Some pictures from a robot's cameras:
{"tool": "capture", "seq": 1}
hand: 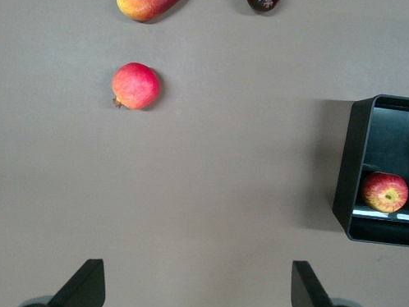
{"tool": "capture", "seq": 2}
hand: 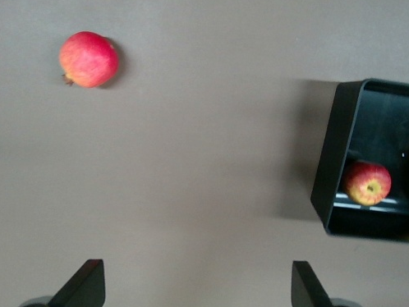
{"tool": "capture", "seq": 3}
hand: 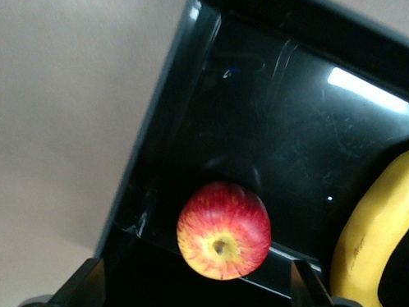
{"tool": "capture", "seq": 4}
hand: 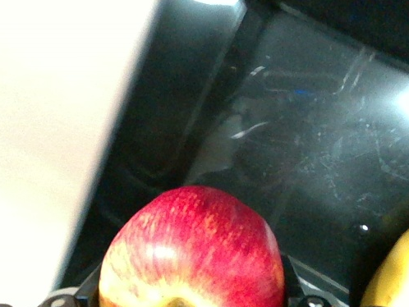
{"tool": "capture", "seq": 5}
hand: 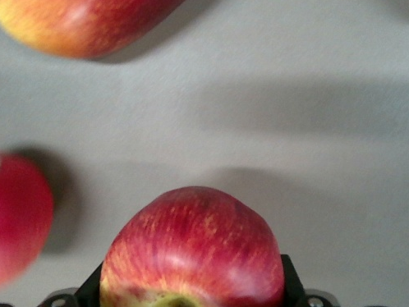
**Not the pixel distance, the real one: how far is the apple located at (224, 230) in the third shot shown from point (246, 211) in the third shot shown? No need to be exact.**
2 cm.

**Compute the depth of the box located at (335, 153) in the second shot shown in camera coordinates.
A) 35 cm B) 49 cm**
B) 49 cm

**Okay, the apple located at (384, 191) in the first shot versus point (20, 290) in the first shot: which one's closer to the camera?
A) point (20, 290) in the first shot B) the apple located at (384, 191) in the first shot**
B) the apple located at (384, 191) in the first shot

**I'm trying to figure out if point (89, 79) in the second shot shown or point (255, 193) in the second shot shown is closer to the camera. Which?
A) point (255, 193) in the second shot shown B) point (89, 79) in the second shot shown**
B) point (89, 79) in the second shot shown

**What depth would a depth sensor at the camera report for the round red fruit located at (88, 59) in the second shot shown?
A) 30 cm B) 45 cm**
B) 45 cm

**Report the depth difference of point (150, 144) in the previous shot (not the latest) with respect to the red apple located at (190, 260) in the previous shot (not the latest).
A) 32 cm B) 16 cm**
B) 16 cm

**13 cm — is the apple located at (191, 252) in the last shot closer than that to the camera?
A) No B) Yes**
B) Yes

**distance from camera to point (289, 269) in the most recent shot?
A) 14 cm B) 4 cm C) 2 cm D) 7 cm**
A) 14 cm

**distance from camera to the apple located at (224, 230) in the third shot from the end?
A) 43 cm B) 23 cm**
B) 23 cm

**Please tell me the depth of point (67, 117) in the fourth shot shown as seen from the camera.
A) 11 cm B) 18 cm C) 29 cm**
C) 29 cm

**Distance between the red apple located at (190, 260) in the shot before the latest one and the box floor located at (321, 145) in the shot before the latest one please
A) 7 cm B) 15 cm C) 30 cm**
B) 15 cm

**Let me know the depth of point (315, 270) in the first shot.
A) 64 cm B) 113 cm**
A) 64 cm

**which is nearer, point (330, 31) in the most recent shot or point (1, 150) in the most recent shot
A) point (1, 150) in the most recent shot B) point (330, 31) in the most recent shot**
B) point (330, 31) in the most recent shot

